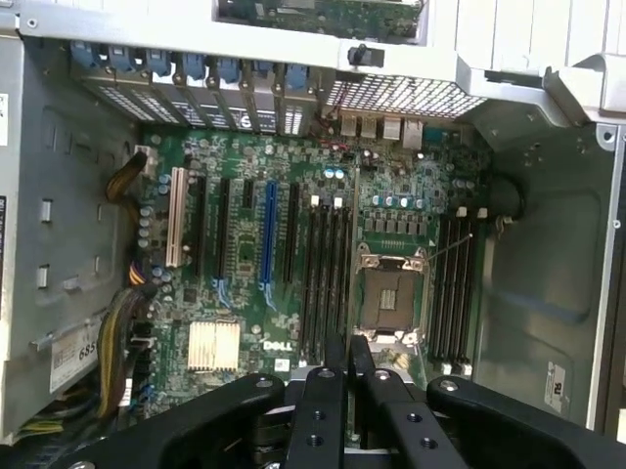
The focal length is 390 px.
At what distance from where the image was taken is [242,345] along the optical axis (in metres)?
0.357

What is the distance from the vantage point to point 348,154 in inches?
13.51

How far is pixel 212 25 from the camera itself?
0.195 metres

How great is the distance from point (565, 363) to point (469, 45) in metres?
0.306

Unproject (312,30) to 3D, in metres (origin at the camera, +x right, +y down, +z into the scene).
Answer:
(0.000, -0.180, 0.331)

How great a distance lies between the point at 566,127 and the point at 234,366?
317mm

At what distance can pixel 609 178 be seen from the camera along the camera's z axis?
8.95 inches

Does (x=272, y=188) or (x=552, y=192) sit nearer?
(x=552, y=192)

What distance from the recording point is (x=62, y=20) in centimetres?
18.9

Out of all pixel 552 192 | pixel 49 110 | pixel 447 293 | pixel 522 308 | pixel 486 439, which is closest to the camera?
pixel 486 439

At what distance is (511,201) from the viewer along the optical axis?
0.338 metres

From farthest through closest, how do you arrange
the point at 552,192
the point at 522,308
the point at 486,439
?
the point at 522,308 > the point at 552,192 > the point at 486,439

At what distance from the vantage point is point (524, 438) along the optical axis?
84mm

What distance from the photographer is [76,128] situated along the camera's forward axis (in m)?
0.246

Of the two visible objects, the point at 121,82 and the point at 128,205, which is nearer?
the point at 121,82

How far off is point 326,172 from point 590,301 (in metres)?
0.220

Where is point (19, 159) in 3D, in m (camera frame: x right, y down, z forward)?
(-0.151, -0.041, 0.196)

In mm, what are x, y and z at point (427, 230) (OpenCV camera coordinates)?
(110, -9, 367)

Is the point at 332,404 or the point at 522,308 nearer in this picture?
the point at 332,404

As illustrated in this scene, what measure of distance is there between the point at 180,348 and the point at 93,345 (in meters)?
0.076

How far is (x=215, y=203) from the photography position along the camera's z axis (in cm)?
34.9

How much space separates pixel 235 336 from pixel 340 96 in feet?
0.739

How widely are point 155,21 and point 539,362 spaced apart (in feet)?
1.110
